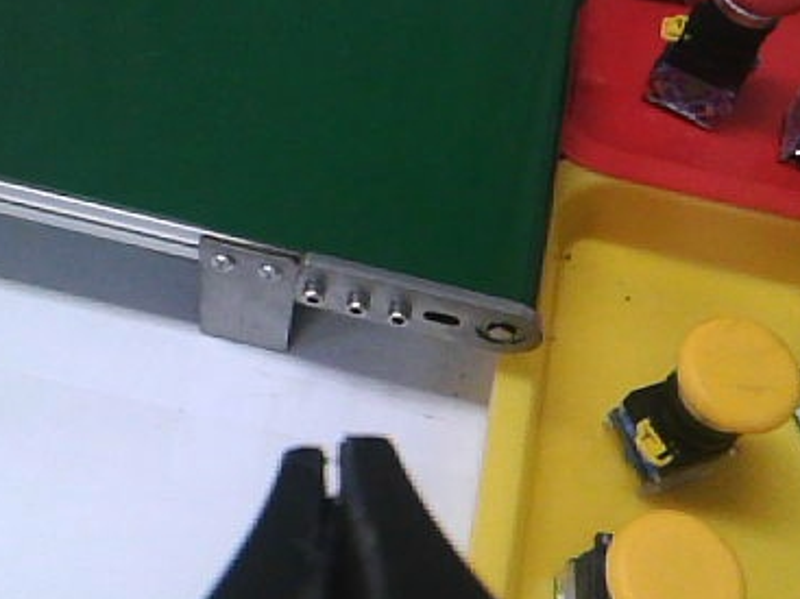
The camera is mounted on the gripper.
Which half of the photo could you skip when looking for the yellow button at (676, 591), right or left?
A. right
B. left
B. left
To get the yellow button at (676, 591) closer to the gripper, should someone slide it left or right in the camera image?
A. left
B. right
A. left
